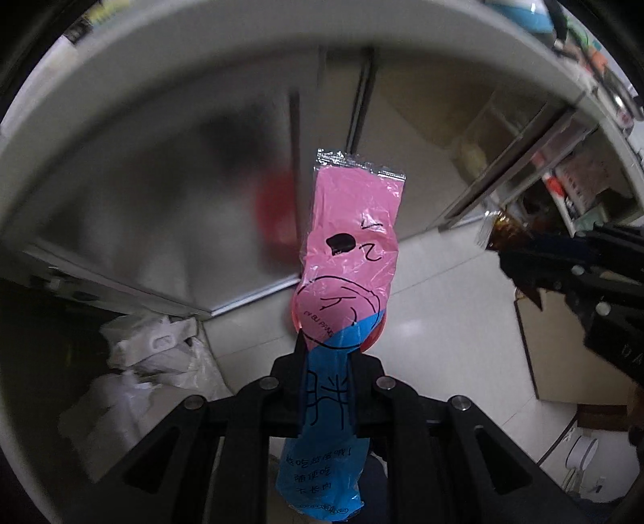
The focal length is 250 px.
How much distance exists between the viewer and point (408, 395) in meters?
0.07

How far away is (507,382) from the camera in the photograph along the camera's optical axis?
2.424ft

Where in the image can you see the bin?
[372,339]

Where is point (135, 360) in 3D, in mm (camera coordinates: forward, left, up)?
(377, 398, -192)

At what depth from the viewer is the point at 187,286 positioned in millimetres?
430

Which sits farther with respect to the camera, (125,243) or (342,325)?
(125,243)

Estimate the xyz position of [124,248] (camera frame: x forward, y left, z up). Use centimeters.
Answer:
(22.2, 24.0, 2.5)

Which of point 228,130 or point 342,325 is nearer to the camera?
point 342,325

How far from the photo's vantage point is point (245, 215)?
11.65 inches

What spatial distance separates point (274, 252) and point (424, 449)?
1.467 feet

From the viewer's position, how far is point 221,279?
480mm

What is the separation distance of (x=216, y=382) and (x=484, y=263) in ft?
3.45

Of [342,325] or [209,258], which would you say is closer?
[342,325]

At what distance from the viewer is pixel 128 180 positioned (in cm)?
14.1

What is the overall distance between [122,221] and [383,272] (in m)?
0.24

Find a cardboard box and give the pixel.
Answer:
(560, 355)

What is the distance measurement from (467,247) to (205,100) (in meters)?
1.00

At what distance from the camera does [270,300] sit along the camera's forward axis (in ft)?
2.43

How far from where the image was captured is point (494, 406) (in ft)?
2.33
